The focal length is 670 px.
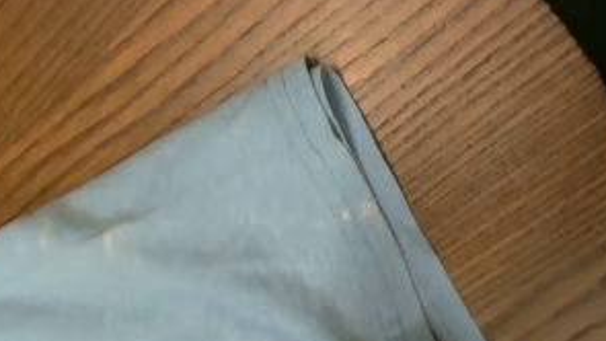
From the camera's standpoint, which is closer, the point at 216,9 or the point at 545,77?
the point at 545,77

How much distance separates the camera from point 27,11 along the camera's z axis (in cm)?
26.1

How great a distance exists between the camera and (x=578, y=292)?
0.755 feet

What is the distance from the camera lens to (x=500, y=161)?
23.1 centimetres

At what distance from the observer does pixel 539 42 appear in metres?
0.23

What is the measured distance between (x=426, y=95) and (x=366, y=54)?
25 millimetres

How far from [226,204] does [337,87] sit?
0.191ft

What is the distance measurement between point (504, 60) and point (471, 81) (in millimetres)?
12

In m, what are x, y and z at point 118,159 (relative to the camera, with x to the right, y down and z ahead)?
(-0.074, -0.004, 0.260)

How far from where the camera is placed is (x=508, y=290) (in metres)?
0.23

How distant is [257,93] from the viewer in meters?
0.24

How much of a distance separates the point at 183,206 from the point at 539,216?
12.5 centimetres

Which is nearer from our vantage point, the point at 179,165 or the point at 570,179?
the point at 570,179

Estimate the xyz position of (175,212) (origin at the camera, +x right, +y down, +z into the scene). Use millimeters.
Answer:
(-49, 16, 251)

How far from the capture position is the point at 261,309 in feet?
0.82

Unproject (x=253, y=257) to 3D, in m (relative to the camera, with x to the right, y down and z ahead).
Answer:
(-0.019, 0.033, 0.247)

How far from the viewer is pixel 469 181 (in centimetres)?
23.4

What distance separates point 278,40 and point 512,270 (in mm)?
114

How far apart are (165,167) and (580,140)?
5.64 inches

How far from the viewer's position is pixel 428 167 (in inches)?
9.30
